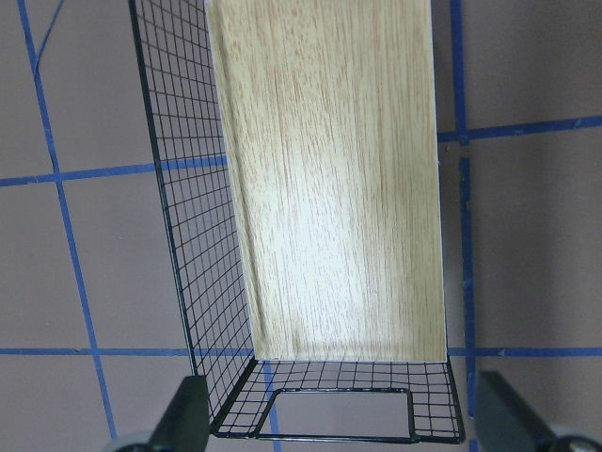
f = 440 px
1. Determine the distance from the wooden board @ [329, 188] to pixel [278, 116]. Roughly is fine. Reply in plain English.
Close to 3 in.
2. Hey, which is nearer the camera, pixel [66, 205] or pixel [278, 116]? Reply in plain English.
Looks like pixel [278, 116].
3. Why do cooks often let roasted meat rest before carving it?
Resting helps the meat hold on to its juices when it is cut.
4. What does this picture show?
A pale wooden board lies inside a black wire mesh frame on a grey surface marked with blue lines, with dark gripper tips at the bottom edge.
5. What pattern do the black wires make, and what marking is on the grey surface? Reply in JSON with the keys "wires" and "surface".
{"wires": "grid", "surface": "blue crossing lines"}
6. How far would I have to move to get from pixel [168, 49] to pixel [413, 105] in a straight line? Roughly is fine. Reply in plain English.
They're about 12 in apart.
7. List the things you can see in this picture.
Wooden board, black wire mesh frame, blue lines, grey surface, dark gripper tips
